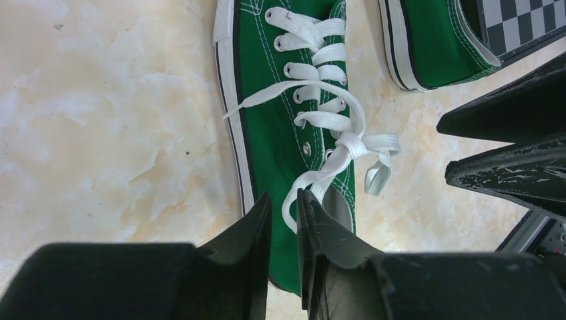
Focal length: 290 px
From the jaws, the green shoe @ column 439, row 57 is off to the right as seen in the photo.
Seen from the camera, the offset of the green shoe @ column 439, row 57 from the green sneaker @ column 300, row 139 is 12.0 cm to the right, 7.5 cm up and 6.9 cm forward.
